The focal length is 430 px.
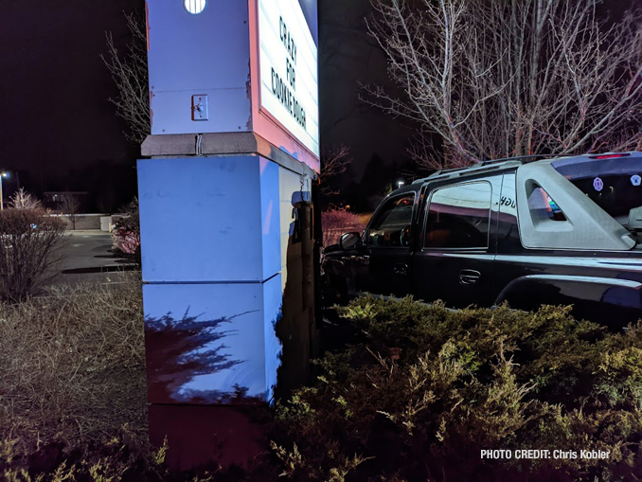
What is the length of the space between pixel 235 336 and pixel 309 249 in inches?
55.6

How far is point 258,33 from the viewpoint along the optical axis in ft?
8.64

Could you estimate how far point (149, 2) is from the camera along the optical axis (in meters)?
2.57

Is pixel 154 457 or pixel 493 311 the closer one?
pixel 154 457

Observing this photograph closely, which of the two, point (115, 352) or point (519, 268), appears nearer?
point (519, 268)

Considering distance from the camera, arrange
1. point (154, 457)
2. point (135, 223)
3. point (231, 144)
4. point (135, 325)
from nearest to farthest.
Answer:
1. point (154, 457)
2. point (231, 144)
3. point (135, 325)
4. point (135, 223)

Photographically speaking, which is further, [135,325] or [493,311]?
[135,325]

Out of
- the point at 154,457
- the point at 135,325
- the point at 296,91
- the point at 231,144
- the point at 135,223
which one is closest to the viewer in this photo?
the point at 154,457

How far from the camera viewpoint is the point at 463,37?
825cm

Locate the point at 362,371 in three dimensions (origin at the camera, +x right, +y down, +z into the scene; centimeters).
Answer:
(21, 66, 219)

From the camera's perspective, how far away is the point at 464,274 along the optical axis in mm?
3844

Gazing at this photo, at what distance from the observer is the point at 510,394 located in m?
1.85

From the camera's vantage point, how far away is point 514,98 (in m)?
8.48

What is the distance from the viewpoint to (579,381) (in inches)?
78.7

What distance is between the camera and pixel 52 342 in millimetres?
4754

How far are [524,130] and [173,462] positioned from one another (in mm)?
8376

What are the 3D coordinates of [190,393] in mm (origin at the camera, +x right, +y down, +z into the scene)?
(-788, 923, 2629)

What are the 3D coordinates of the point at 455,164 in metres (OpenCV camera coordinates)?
(2.98, -1.70, 9.60)

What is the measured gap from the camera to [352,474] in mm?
1836

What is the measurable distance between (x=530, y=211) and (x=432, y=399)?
2.13 m

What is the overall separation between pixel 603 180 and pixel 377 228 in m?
2.63

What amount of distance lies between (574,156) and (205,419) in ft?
10.7

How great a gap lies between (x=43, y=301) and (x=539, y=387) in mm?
6808
